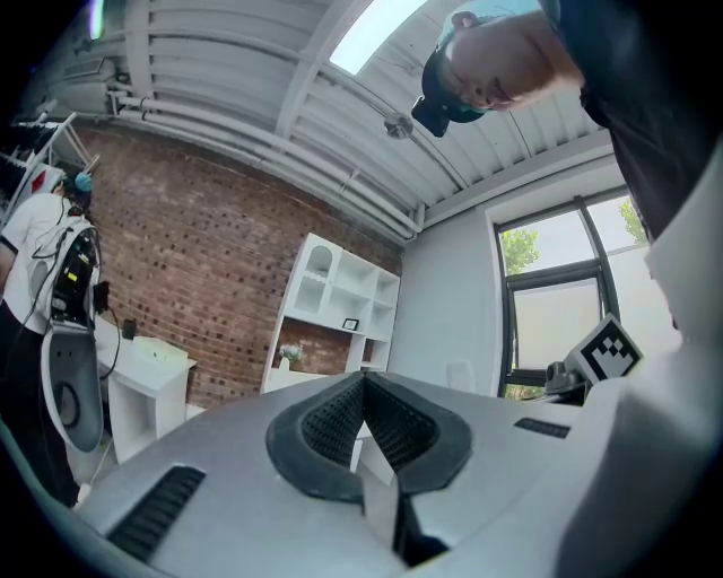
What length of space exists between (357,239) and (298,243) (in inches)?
26.74

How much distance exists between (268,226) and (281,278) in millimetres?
495

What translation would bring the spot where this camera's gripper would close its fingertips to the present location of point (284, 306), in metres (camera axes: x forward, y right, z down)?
(0.990, -0.545, 0.080)

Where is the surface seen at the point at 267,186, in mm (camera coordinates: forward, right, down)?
(1392, -930, -981)

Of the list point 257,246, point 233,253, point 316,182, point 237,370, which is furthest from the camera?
point 316,182

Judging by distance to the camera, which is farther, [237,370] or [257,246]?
[257,246]

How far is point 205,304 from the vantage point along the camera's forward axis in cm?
100.9

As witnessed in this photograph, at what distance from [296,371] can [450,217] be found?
89.99 inches

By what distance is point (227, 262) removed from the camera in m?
1.144

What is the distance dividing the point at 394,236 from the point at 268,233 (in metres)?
1.548

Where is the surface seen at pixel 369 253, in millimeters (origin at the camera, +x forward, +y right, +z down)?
(1980, 86, -399)

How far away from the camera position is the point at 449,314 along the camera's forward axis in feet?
4.985

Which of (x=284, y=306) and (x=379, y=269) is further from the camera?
(x=379, y=269)

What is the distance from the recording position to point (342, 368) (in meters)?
1.556

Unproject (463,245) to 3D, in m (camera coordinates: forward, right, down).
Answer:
(1.589, 1.047, -0.433)

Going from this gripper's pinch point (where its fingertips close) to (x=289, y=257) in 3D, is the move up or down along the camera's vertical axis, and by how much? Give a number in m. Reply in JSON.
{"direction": "up", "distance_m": 0.316}

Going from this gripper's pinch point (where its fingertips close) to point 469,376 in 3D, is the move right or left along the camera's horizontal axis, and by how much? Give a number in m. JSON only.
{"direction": "right", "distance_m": 0.123}

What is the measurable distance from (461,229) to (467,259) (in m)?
0.383

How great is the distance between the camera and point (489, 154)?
1.121 m

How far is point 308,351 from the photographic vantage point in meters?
1.410

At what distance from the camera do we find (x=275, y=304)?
1323mm

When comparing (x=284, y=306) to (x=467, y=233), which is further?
(x=467, y=233)

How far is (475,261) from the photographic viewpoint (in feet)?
4.726

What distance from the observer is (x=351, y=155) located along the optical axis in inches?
58.96

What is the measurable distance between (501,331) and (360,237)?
1693 millimetres

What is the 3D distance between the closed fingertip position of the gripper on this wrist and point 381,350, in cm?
156.8

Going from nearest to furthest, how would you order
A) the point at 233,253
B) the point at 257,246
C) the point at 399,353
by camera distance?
the point at 233,253 → the point at 257,246 → the point at 399,353
